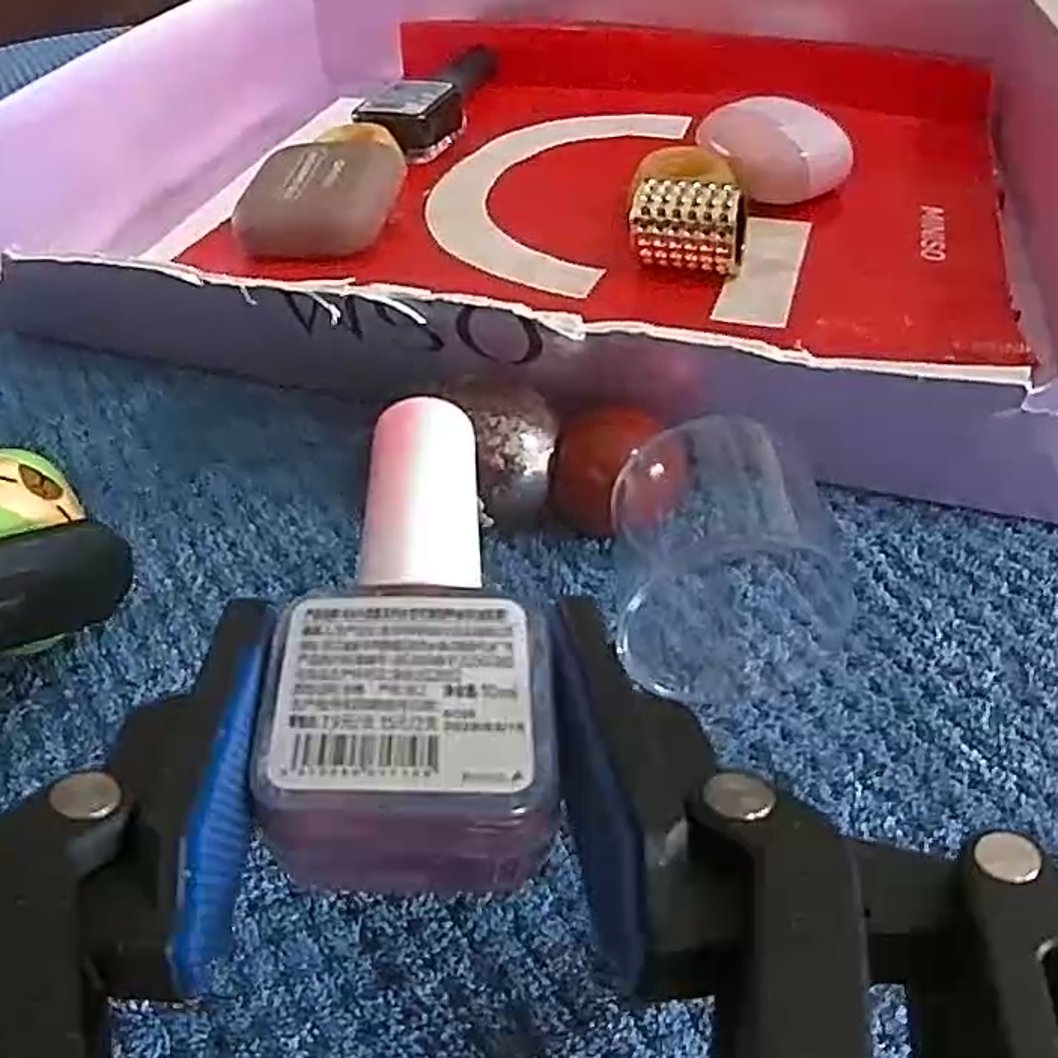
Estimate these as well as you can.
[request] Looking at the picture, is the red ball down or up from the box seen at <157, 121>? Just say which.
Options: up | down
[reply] down
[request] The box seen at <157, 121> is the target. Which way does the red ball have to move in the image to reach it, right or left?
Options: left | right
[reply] left
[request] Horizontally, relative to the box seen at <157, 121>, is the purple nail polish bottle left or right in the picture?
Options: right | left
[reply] right
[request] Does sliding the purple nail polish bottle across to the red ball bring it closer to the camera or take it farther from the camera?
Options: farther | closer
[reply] farther
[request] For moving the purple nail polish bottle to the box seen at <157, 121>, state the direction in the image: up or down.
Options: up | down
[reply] up
